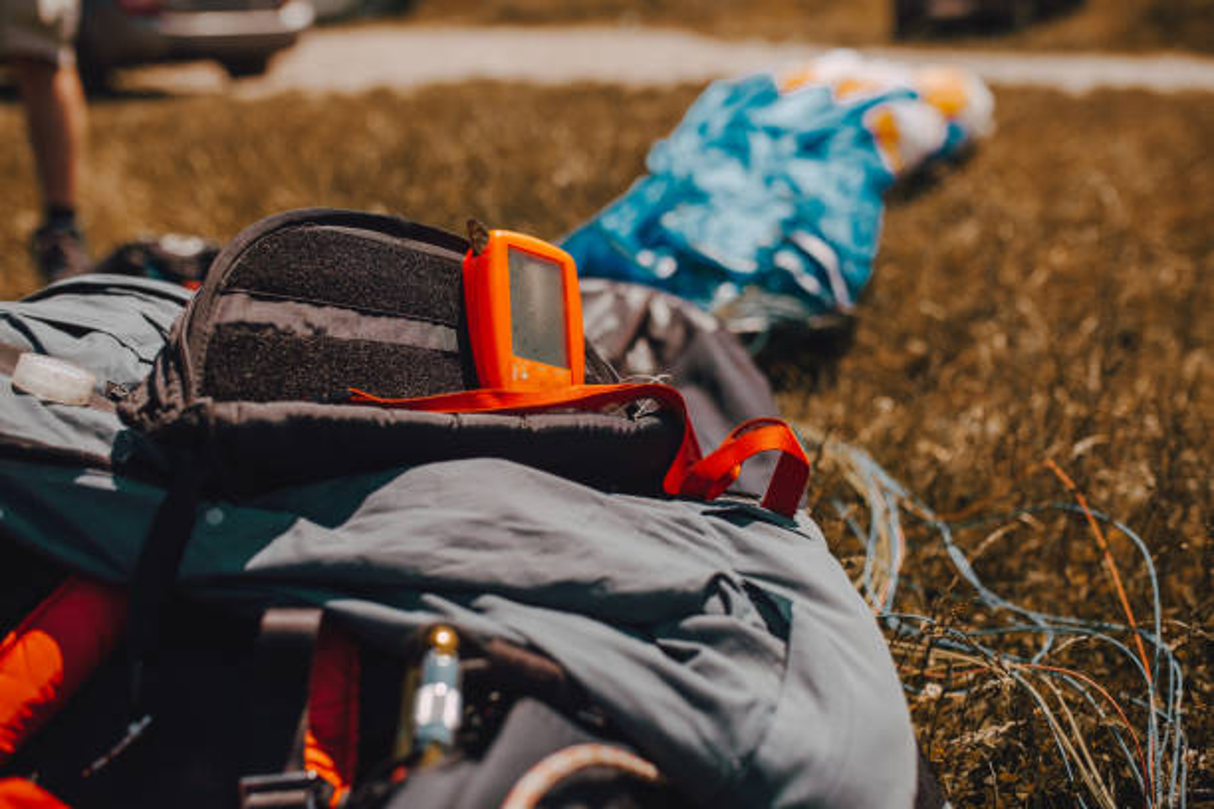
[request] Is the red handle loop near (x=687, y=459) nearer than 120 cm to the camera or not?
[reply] yes
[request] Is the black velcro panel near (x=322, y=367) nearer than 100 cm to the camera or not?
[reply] yes
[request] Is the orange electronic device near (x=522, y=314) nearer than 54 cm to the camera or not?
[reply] no
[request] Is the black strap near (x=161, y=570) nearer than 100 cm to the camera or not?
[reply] yes
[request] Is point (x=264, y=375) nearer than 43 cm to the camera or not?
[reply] no
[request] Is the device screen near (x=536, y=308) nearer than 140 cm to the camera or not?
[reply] yes
